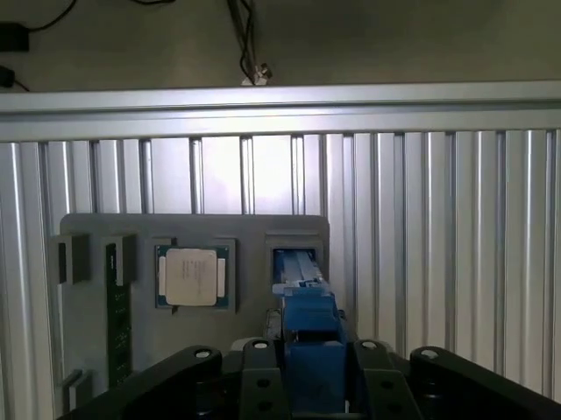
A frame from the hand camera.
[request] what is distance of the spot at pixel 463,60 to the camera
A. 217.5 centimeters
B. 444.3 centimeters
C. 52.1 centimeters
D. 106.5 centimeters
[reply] D.
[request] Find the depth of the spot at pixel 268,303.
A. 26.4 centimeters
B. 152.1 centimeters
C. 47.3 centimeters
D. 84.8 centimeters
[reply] A.
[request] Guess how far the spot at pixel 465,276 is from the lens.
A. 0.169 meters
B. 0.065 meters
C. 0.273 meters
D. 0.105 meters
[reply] C.
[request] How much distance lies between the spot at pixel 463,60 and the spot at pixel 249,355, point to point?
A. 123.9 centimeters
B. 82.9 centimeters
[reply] A.
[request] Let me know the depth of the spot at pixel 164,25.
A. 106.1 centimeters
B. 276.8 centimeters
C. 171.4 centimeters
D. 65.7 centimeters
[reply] A.
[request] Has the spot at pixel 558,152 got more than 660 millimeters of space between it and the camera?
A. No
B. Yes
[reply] A.
